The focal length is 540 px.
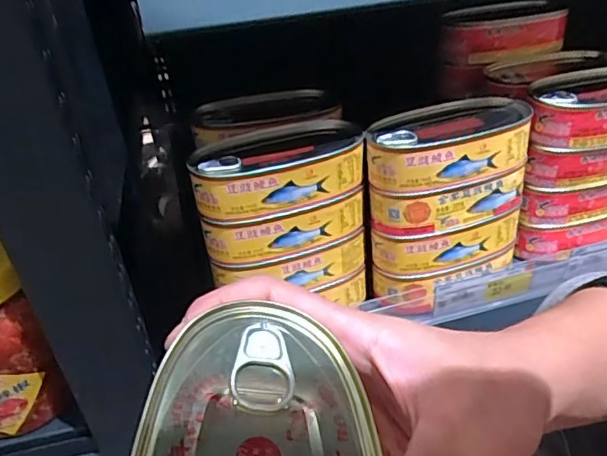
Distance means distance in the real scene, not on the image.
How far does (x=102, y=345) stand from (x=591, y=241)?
467mm

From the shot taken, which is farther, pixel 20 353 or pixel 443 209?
pixel 443 209

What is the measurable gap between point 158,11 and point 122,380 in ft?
0.88

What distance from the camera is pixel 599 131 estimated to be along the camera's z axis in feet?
1.52

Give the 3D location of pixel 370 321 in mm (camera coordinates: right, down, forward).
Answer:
(26, 36, 207)

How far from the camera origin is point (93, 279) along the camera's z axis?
36.5 cm

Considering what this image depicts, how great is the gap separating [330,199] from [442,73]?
238 mm

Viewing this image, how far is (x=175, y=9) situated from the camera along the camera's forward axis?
1.113ft

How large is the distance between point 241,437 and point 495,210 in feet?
1.20

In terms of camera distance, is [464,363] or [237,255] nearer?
[464,363]

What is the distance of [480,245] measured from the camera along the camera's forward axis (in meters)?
0.48

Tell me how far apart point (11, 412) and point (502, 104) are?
480 millimetres

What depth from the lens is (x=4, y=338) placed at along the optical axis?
1.272 ft

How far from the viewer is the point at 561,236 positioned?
53.1cm

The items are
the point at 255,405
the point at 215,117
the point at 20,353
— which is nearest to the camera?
the point at 255,405

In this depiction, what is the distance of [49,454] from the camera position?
1.453 ft

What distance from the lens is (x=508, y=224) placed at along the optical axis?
482 millimetres

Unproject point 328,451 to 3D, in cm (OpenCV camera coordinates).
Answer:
(0.8, 6.8, 16.4)

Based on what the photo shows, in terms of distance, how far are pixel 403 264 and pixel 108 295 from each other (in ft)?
0.81

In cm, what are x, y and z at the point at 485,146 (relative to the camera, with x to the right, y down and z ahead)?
(14.5, -6.5, 42.6)

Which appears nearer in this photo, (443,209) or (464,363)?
(464,363)

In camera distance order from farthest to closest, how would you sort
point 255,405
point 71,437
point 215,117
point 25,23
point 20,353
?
point 215,117
point 71,437
point 20,353
point 25,23
point 255,405

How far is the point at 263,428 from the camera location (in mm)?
165
